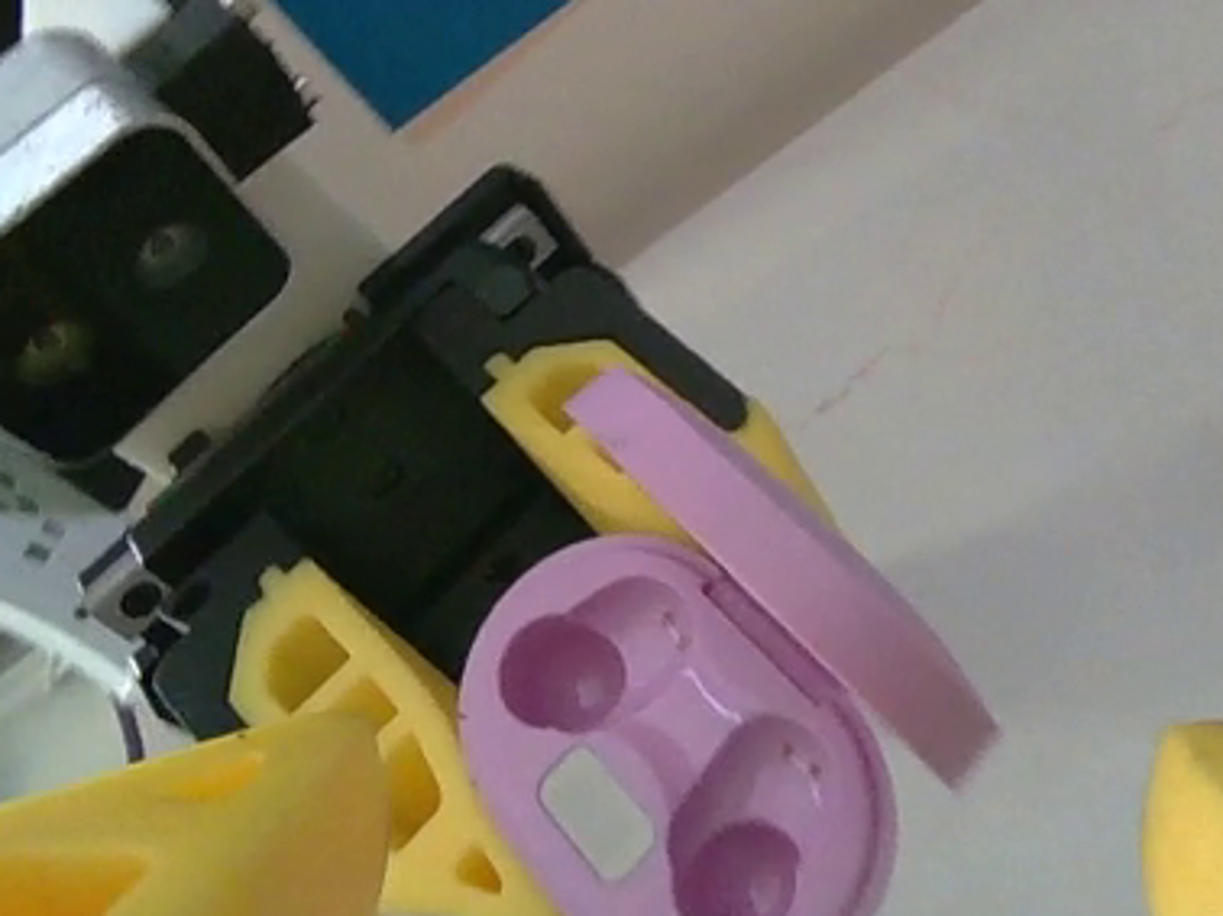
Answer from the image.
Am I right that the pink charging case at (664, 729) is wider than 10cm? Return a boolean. false
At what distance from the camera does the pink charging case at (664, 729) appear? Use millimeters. 147mm
